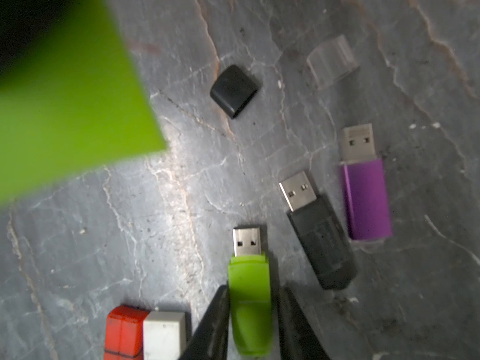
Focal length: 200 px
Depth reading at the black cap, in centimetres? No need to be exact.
9 cm
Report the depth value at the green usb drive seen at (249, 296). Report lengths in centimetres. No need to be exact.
9 cm
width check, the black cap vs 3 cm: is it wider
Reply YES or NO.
NO
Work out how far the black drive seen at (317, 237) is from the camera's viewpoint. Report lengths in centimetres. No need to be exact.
9 cm
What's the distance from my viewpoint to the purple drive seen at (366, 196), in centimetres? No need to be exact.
8 cm
